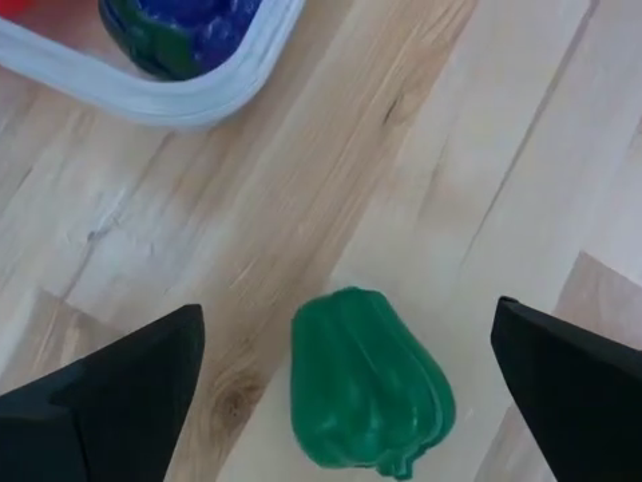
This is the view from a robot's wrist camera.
Query: the depth at the green pepper seen at column 368, row 386?
Result: 0.121 meters
Query: What's the depth of point column 535, row 244 in this frame?
Result: 0.179 meters
Query: Which sits closer to the camera, point column 103, row 118 or point column 264, row 27, in this frame?
Result: point column 264, row 27
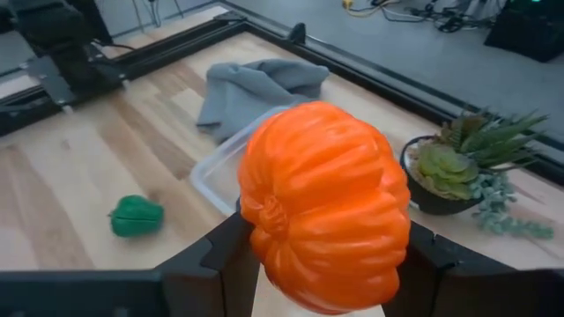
Query: the depth at the orange toy pumpkin seen at column 322, row 176?
Result: 0.068 meters
Query: What's the depth of point column 470, row 242 in this frame?
Result: 0.332 meters
Query: Which sits closer to the camera, point column 206, row 33 or point column 112, row 96, in this frame?
Result: point column 112, row 96
